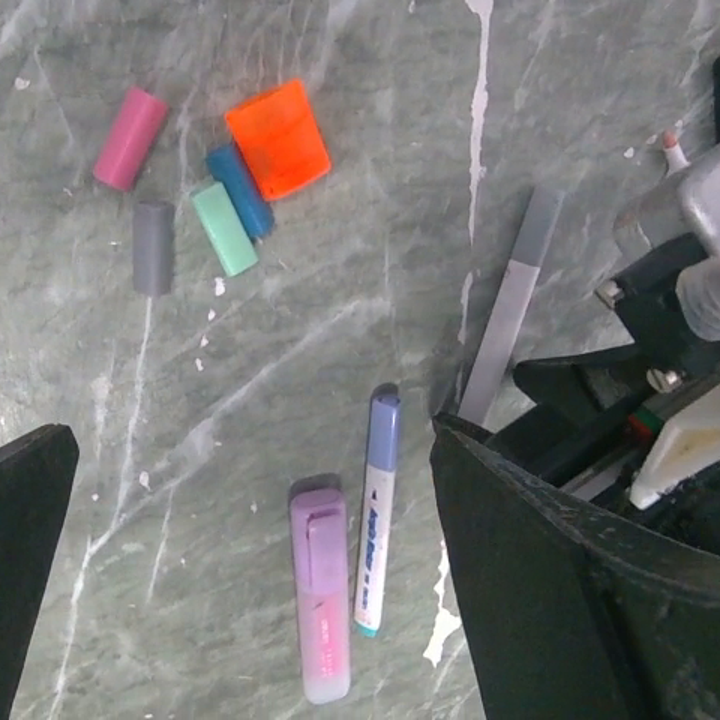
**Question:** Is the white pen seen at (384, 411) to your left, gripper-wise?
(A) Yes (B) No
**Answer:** (B)

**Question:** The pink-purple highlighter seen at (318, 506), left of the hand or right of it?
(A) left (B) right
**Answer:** (B)

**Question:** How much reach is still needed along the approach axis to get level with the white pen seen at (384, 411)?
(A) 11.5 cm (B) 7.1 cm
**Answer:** (B)

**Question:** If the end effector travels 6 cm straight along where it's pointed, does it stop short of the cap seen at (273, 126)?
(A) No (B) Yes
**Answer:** (B)

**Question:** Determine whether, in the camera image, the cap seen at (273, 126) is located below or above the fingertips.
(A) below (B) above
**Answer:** (B)

